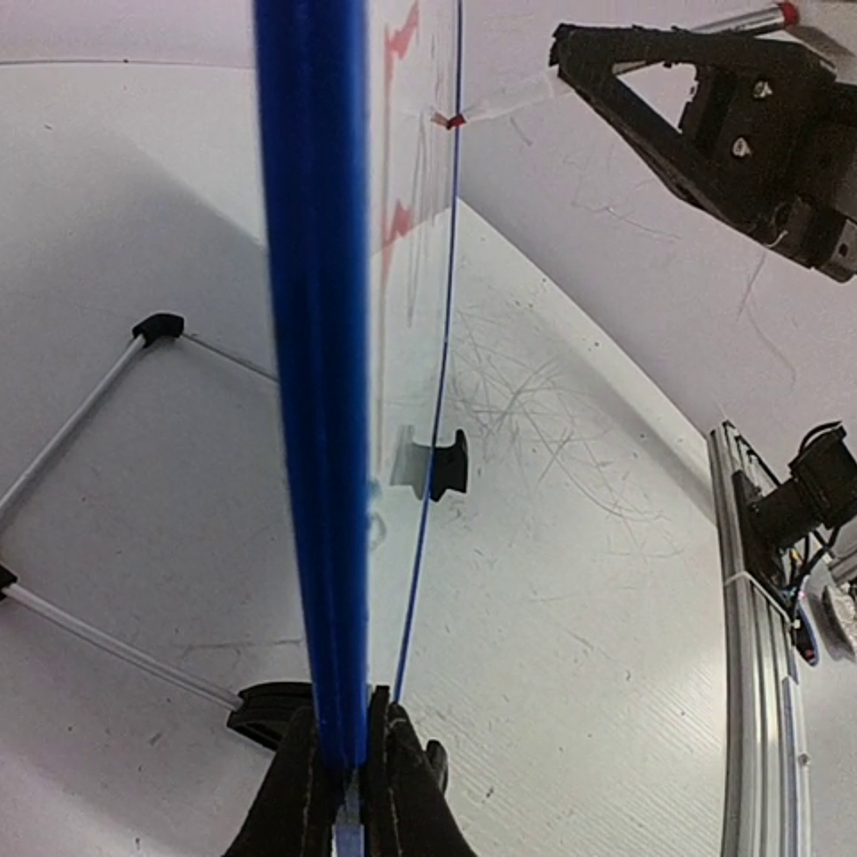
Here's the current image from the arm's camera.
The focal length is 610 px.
Query: To get the tool pointing straight at the board at (359, 79), which way do I go and by how much?
Result: Right 0.0 cm and up 9.1 cm
Query: Say the depth of the board at (359, 79).
Result: About 3.1 cm
